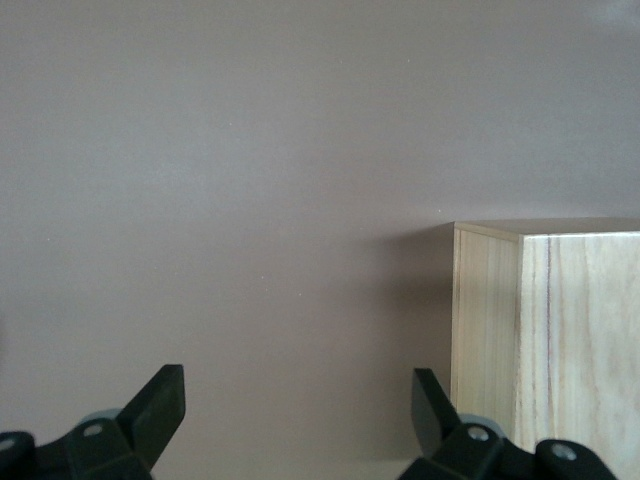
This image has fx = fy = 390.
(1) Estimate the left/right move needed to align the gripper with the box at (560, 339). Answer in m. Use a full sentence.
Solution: Centering the tool tip on the box at (560, 339) calls for a sideways translation of 0.272 metres right.
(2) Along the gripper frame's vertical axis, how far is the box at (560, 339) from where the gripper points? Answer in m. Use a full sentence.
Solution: The gripper's vertical error to the box at (560, 339), expressed in its own frame, is 0.065 metres down.
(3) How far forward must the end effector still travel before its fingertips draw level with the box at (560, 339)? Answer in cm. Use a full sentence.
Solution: Counting only the direction the gripper points, the box at (560, 339) is ahead of the jaw tips by 25.5 centimetres.
